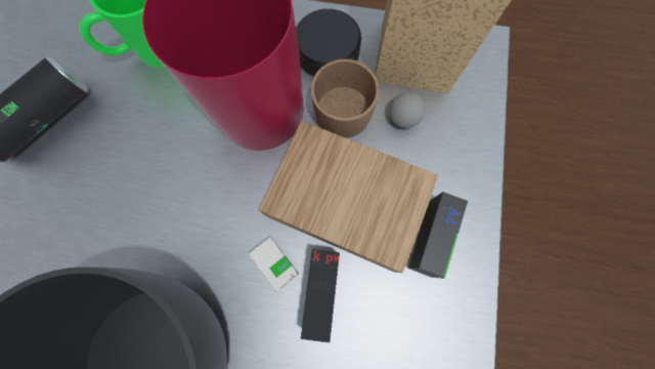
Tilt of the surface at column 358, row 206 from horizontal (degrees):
0°
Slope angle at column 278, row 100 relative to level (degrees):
89°
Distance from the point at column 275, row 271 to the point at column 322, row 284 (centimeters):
6.1 cm
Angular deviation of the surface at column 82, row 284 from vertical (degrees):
6°
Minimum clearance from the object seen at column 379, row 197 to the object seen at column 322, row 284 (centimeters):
0.6 cm
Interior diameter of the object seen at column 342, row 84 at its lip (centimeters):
6.9 cm
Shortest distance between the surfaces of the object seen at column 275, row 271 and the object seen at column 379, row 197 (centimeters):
2.0 cm
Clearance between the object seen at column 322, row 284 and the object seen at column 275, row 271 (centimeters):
1.3 cm
